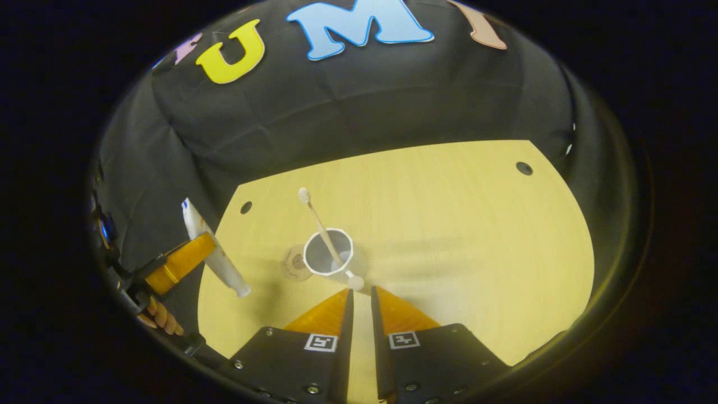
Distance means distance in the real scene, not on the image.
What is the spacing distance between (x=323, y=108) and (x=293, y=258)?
1.574ft

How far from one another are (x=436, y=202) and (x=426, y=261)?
0.137 meters

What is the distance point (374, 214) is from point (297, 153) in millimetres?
439

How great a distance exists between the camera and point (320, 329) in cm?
8.6

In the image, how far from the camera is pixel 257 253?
0.391 meters

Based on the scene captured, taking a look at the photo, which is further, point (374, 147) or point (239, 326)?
point (374, 147)

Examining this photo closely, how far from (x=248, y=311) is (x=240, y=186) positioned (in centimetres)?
51.7

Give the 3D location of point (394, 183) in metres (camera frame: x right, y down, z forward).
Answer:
(0.089, -0.092, 0.399)

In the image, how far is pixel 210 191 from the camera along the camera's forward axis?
82.1 cm

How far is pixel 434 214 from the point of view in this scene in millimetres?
325

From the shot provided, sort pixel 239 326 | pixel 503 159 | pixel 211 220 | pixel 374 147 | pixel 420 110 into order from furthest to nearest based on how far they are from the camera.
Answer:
pixel 211 220 → pixel 374 147 → pixel 420 110 → pixel 503 159 → pixel 239 326

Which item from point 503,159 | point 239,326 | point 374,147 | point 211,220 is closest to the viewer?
point 239,326

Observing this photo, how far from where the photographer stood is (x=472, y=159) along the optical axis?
37.4 cm

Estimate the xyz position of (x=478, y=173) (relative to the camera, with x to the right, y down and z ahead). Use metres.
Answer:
(0.286, -0.120, 0.345)

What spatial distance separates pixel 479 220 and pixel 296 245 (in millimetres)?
370

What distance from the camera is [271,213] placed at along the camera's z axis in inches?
17.89

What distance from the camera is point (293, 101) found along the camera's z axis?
44.0 centimetres

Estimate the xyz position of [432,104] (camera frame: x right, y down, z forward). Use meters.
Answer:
(0.221, -0.367, 0.389)

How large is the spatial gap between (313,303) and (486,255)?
31.5cm

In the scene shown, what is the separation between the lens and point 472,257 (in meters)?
0.257

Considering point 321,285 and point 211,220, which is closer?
point 321,285

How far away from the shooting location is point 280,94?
415mm

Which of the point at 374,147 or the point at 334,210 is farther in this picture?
the point at 374,147
